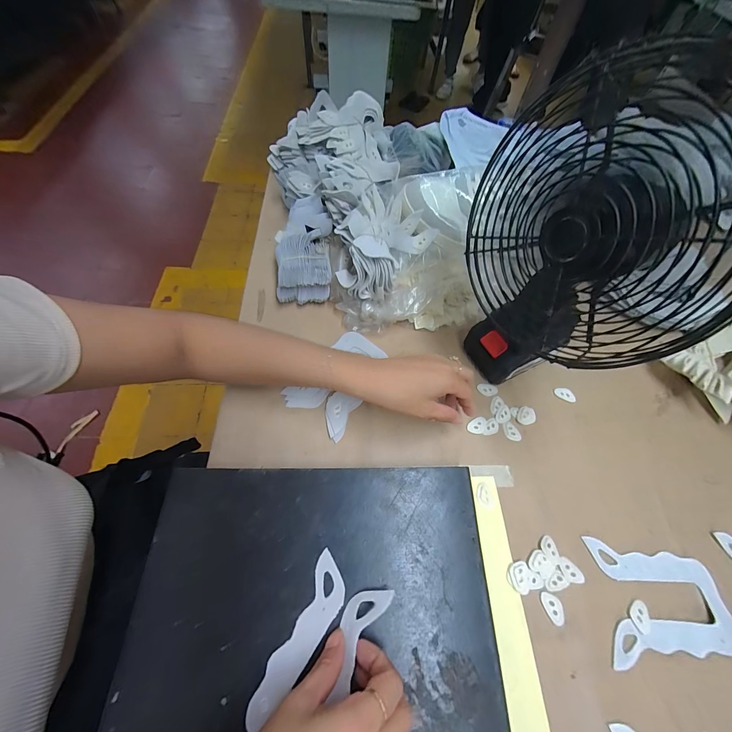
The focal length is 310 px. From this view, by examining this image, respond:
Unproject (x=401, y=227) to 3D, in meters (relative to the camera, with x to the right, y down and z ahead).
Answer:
(0.047, -0.186, 0.418)

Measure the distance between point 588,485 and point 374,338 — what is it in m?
0.308

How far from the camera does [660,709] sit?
0.266m

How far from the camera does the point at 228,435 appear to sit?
0.350 meters

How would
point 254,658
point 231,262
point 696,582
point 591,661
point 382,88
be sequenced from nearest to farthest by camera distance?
point 254,658
point 591,661
point 696,582
point 231,262
point 382,88

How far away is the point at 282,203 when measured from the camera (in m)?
0.548

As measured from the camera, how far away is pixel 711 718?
26.5cm

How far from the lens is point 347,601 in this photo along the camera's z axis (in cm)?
27.1

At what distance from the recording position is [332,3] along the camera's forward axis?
4.071 ft

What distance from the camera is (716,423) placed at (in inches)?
15.78

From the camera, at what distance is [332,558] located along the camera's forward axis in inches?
11.28

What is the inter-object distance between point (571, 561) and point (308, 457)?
29.0cm

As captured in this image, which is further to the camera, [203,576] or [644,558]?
[644,558]

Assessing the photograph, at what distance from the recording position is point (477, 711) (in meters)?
0.243

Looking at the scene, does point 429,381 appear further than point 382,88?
No

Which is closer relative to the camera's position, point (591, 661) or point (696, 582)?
point (591, 661)

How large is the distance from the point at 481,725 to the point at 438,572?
3.95 inches

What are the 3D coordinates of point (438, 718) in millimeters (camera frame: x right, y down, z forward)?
(56, 272, 240)

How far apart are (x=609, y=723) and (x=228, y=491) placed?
382mm

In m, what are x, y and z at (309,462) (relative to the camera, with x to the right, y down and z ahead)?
(-0.064, 0.109, 0.351)

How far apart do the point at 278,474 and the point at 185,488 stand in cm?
8.9

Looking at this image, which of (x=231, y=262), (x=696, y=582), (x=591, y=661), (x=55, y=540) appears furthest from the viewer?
(x=231, y=262)

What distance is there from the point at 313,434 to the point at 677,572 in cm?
40.0
